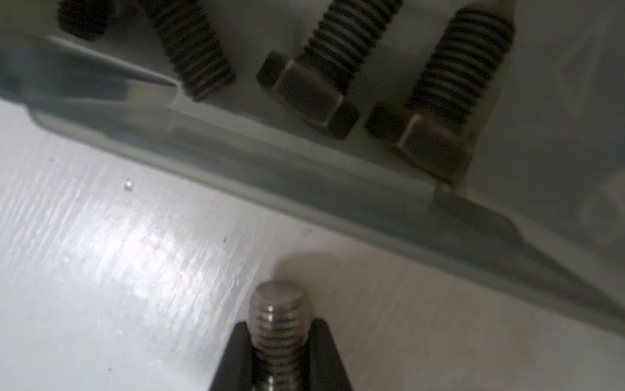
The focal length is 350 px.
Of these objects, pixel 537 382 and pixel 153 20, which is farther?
pixel 537 382

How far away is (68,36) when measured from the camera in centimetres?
8.1

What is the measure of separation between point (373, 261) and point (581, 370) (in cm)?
6.2

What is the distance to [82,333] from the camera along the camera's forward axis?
99 mm

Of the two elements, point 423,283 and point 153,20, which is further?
point 423,283

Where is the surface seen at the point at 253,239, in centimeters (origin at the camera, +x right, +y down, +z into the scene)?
(-1.7, 1.1, 9.8)

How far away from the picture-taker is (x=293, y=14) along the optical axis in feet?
0.276

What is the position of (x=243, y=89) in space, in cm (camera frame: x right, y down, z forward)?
(-1.8, -2.6, 8.7)

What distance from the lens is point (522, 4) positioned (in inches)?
3.38

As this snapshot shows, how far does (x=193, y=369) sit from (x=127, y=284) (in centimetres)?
3.0

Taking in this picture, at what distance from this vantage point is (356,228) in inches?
3.87

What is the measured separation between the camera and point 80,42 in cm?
8.2

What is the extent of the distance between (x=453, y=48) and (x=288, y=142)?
0.142ft

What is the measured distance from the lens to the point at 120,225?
9.4 centimetres

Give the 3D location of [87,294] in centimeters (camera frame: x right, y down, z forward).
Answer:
(-6.5, 2.6, 9.7)

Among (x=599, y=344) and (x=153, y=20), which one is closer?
(x=153, y=20)

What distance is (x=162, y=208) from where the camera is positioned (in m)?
0.094

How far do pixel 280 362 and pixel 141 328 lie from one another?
0.043 m

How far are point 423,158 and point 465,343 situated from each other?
2.31 inches

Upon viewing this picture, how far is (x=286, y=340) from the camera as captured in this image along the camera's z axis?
0.088 metres

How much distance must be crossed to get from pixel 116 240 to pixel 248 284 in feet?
0.128
